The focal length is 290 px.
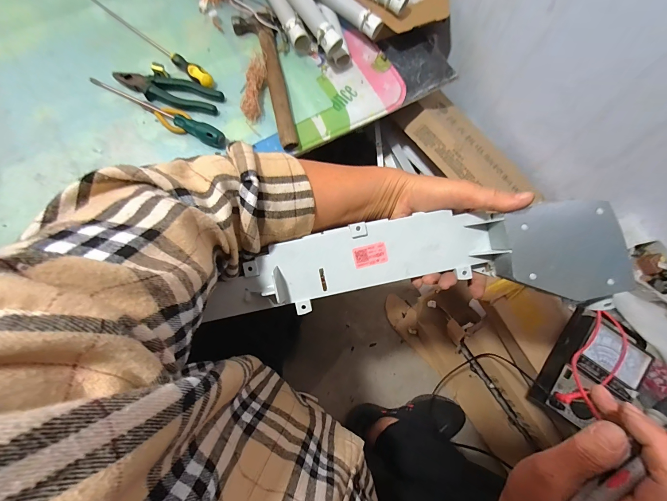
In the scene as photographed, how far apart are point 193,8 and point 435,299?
2.712 feet

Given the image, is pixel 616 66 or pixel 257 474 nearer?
pixel 257 474

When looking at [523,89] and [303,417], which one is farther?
[523,89]

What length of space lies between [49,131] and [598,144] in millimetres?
988

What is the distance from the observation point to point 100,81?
0.55 meters

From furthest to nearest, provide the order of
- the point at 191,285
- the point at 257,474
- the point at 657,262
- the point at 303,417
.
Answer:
the point at 657,262 > the point at 303,417 > the point at 257,474 > the point at 191,285

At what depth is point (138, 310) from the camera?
5.55 inches

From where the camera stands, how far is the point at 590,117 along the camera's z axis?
51.8cm

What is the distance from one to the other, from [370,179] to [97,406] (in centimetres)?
25.7

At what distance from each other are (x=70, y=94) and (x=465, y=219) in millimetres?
720

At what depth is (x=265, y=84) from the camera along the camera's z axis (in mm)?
542

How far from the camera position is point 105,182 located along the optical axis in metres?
0.21

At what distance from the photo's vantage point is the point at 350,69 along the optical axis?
0.58 meters

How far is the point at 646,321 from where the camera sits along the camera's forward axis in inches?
21.36

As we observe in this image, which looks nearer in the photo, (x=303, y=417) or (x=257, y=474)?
(x=257, y=474)

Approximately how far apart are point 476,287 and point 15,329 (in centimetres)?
32.2

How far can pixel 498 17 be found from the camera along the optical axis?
1.851ft

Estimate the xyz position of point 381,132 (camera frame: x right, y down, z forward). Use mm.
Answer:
(116, -281, 699)

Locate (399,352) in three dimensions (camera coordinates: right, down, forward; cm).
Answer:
(16.2, 25.1, 72.2)

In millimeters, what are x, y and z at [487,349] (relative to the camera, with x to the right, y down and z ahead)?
(301, 193, 574)

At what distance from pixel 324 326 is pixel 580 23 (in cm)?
71.9

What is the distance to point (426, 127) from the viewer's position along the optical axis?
24.74 inches

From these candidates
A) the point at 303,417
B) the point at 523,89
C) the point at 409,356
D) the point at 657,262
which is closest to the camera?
the point at 303,417
